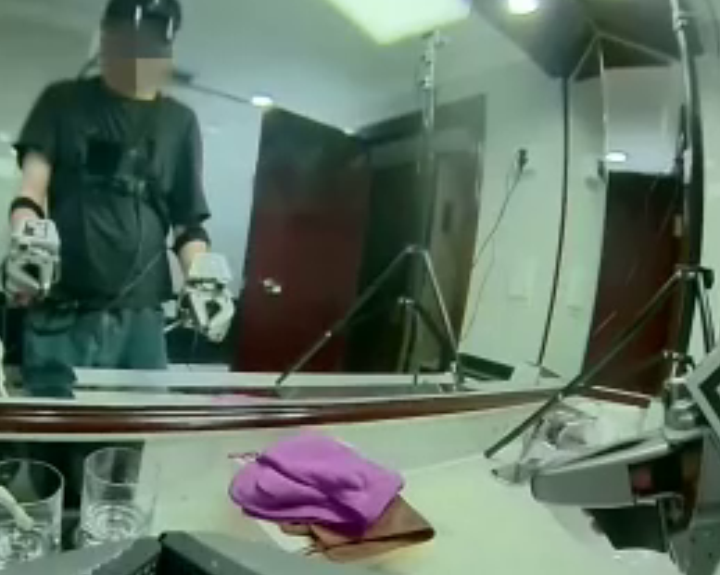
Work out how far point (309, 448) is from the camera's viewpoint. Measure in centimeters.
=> 46.4cm
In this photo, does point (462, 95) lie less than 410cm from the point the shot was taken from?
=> Yes
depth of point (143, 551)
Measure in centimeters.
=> 7.8cm
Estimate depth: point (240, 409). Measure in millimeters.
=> 481mm
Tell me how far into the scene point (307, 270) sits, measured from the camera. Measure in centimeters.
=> 220.9cm
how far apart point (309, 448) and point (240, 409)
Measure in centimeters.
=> 9.5cm
